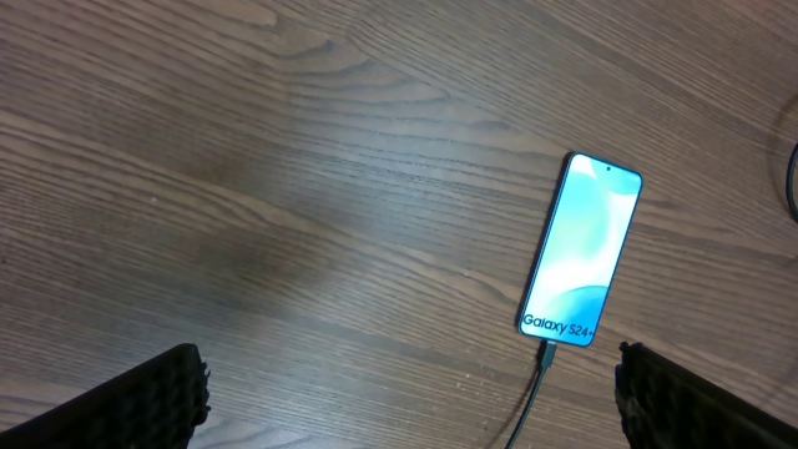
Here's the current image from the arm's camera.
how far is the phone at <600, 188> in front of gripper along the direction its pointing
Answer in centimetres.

Approx. 24.5 cm.

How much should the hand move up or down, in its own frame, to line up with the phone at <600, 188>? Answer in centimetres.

4.8 cm down.

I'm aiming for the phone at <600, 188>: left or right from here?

Right.

